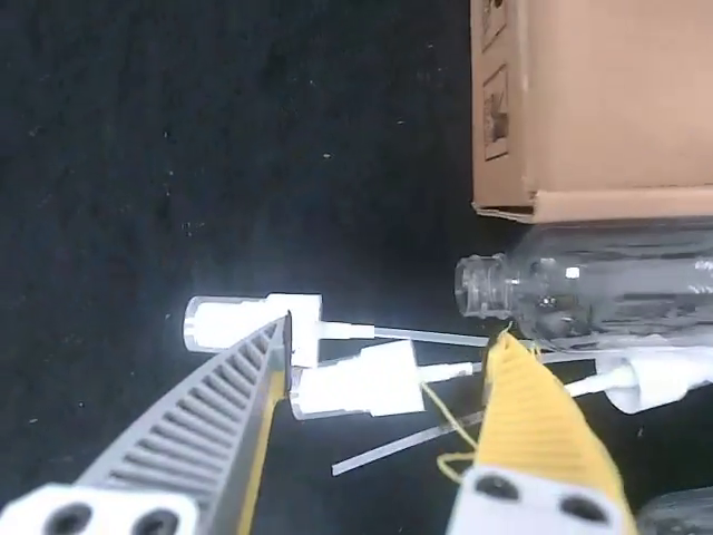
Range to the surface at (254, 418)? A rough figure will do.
Somewhere near 10 centimetres.
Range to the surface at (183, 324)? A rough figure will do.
Somewhere near 18 centimetres.
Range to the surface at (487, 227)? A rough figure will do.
Somewhere near 17 centimetres.
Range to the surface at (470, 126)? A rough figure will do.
Somewhere near 17 centimetres.
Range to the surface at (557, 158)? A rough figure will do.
Somewhere near 18 centimetres.
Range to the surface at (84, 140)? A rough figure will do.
Somewhere near 17 centimetres.
